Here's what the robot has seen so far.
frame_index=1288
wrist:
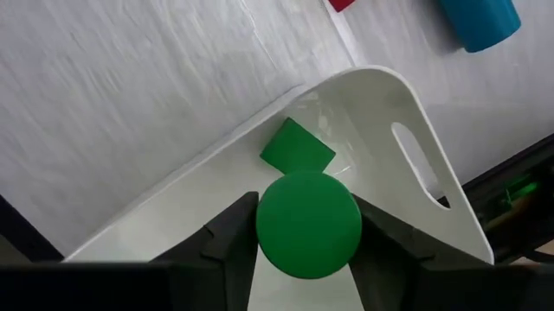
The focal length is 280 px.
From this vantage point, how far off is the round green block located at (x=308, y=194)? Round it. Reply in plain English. Approximately 8 centimetres.
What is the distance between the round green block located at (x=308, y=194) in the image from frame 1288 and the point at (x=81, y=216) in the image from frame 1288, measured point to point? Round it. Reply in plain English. Roughly 19 centimetres.
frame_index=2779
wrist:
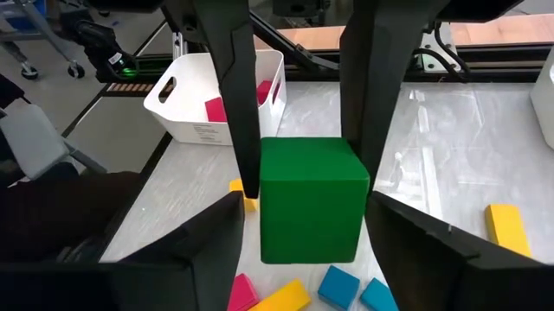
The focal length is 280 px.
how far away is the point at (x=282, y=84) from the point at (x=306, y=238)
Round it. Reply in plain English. approx 37 centimetres
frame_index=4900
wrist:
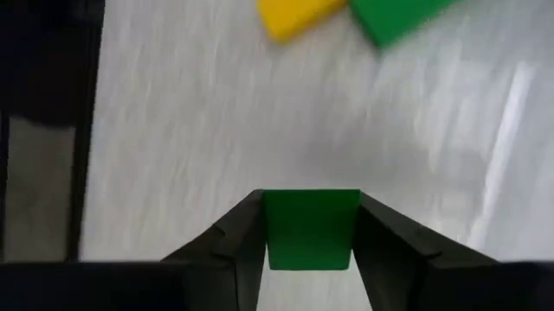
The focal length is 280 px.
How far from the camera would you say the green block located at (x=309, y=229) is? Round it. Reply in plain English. I'd say 9 centimetres.
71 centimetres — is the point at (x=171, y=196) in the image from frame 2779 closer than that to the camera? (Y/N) Y.
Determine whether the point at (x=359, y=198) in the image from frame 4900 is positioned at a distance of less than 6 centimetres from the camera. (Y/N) N.
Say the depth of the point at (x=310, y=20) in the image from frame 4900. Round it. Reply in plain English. It's about 15 centimetres away.
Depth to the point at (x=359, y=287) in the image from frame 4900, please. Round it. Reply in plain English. Roughly 16 centimetres from the viewpoint.
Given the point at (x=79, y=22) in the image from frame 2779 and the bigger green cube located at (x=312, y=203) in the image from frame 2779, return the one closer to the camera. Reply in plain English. The nearer one is the bigger green cube located at (x=312, y=203) in the image from frame 2779.
